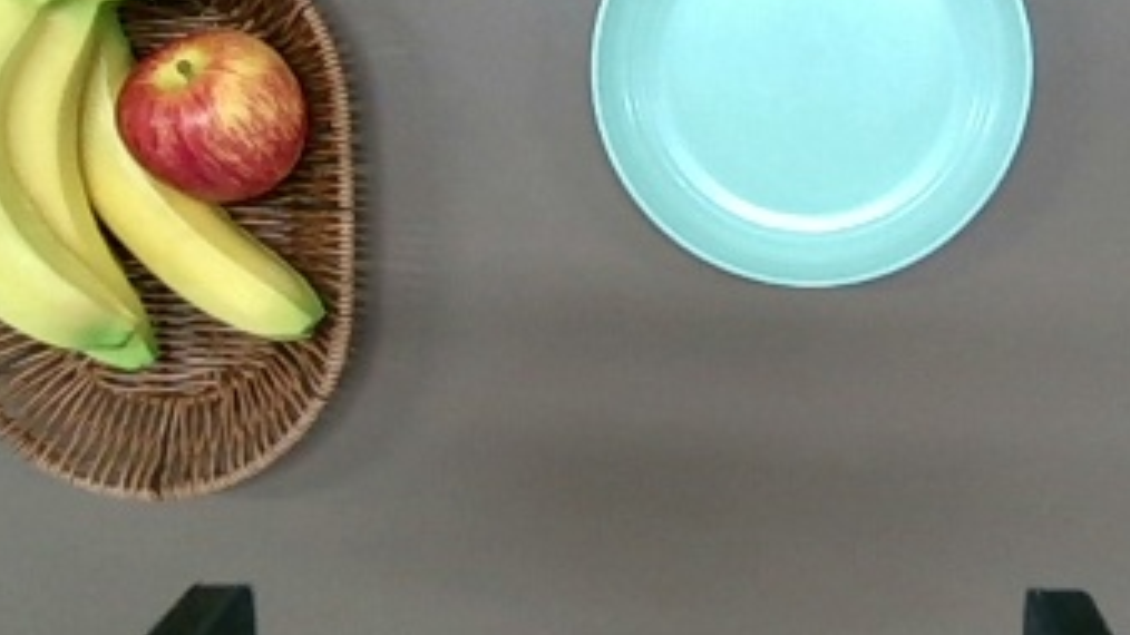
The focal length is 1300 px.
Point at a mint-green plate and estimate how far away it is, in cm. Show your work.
Location: (817, 55)
Edges: (593, 66), (1031, 66)
Apparent size = 1031 - 593 = 438 px
Physical size ~ 19.7 cm
Distance = focal length * physical size / apparent size = 1300 * 19.7 / 438 = 58.5 cm
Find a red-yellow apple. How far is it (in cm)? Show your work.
Location: (215, 111)
Edges: (155, 53), (280, 178)
Apparent size = sqrt((280 - 155)**2 + (178 - 53)**2) = 177 px
Physical size ~ 7.6 cm
Distance = focal length * physical size / apparent size = 1300 * 7.6 / 177 = 55.8 cm
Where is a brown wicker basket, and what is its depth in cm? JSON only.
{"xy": [185, 429], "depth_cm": 62.7}
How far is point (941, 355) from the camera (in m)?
0.619
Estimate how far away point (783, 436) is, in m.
0.626
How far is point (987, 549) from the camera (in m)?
0.627
